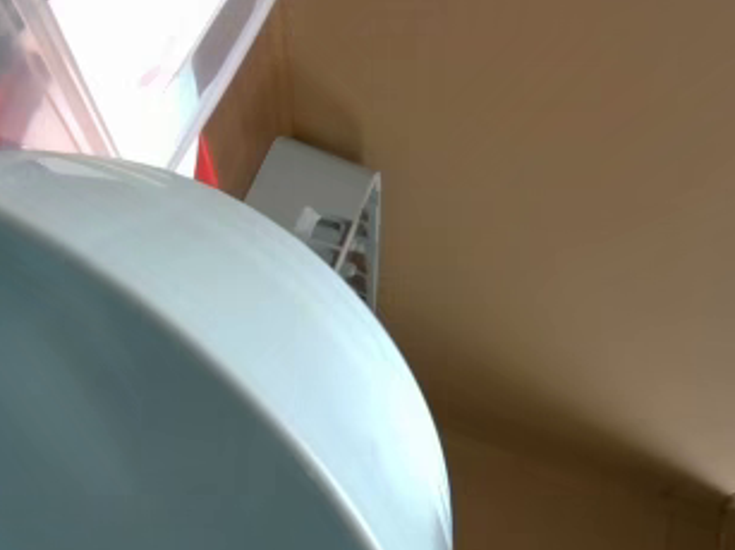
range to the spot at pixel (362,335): 10.2 centimeters
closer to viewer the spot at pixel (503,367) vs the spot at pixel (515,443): The spot at pixel (503,367)
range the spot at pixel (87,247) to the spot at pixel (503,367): 99.6 centimeters
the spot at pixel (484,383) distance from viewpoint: 109.9 centimeters
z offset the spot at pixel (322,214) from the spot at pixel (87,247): 61.9 centimeters
